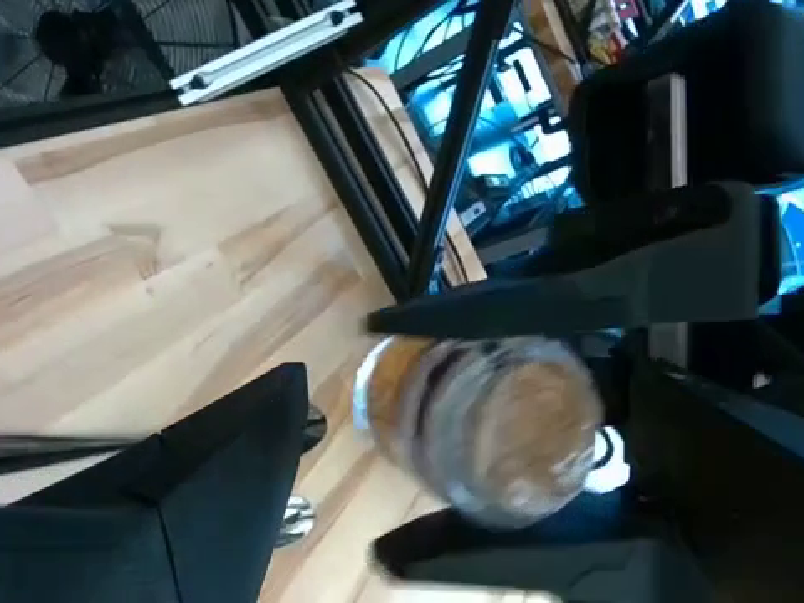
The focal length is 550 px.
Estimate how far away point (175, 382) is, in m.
0.339
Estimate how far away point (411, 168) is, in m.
0.626
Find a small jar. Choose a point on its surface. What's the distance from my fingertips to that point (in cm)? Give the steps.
Where the fingertips would meet: pixel (484, 392), depth ≈ 10.9 cm
Small jar: pixel (476, 409), depth ≈ 9.8 cm
Ahead = object depth - fingertip depth = 9.8 - 10.9 = -1.1 cm
Right of the fingertips ≈ -0.2 cm
Down from the fingertips ≈ 0.1 cm
Total distance = √(ahead² + right² + down²) = √((-1.1)² + (-0.2)² + 0.1²) = 1.1 cm
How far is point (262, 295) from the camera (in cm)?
41.2
